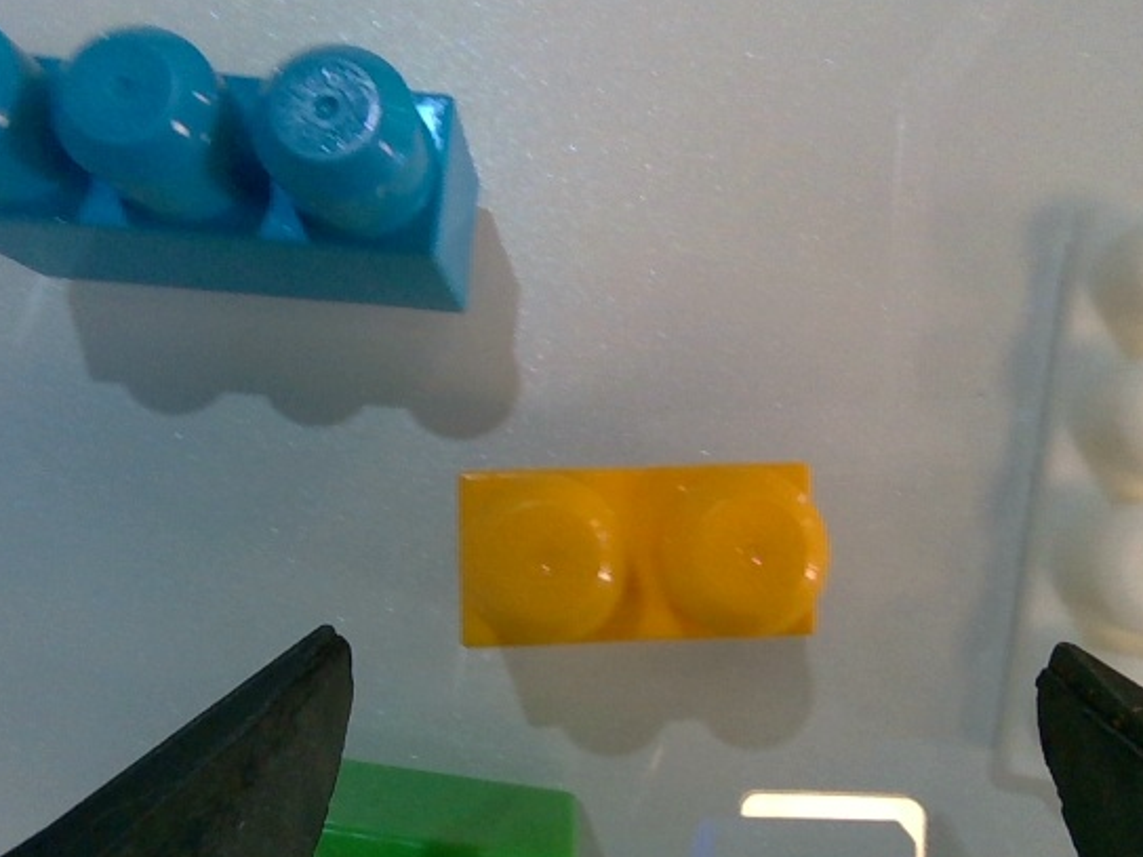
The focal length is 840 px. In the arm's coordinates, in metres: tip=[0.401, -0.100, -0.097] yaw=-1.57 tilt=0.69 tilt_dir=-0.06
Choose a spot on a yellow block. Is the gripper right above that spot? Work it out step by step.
Yellow block: pixel (640, 554)
Spot straight below the gripper: (648, 652)
Error right in the picture: about -0.002 m
Error up in the picture: about 0.016 m
Picture right, in the arm's axes = (cos(yaw), sin(yaw)) = (cos(-1.57), sin(-1.57)) = (0.001, -1.000)
Picture up, in the arm's axes = (-sin(yaw), cos(yaw)) = (1.000, 0.001)
Move = error right * picture right + error up * picture up = -0.002 * (0.001, -1.000) + 0.016 * (1.000, 0.001) = (0.016, 0.002) m
Target = tip + move = (0.401, -0.100) + (0.016, 0.002) = (0.417, -0.098) m
Length of the move = sqrt(0.016^2 + 0.002^2) = 0.016 m
Lined up (within 0.02 m)? 0.016 < 0.02, so yes
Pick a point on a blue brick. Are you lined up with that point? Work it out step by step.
Blue brick: pixel (205, 158)
Spot straight below the gripper: (648, 652)
Error right in the picture: about -0.076 m
Error up in the picture: about 0.078 m
Picture right, in the arm's axes = (cos(yaw), sin(yaw)) = (cos(-1.57), sin(-1.57)) = (0.001, -1.000)
Picture up, in the arm's axes = (-sin(yaw), cos(yaw)) = (1.000, 0.001)
Move = error right * picture right + error up * picture up = -0.076 * (0.001, -1.000) + 0.078 * (1.000, 0.001) = (0.078, 0.076) m
Target = tip + move = (0.401, -0.100) + (0.078, 0.076) = (0.479, -0.024) m
Length of the move = sqrt(0.078^2 + 0.076^2) = 0.109 m
Lined up (within 0.02 m)? 0.109 >= 0.02, so no
